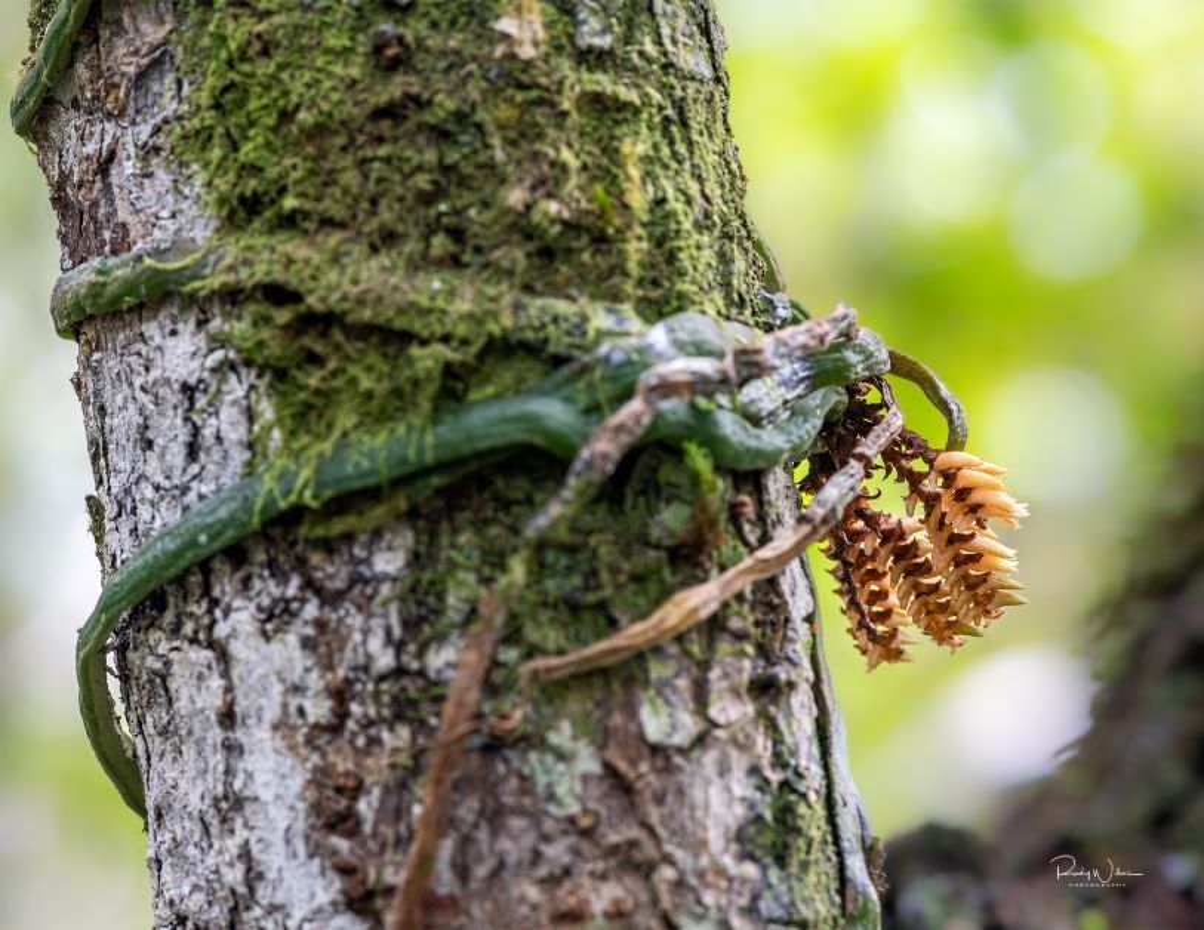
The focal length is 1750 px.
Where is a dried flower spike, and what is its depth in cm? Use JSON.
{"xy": [926, 553], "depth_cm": 20.4}
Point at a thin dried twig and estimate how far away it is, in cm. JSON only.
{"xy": [730, 578], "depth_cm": 16.8}
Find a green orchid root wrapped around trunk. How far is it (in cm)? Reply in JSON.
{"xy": [476, 433], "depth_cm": 16.3}
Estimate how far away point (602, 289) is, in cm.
17.0
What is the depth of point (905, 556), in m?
0.20
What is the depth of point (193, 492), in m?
0.17
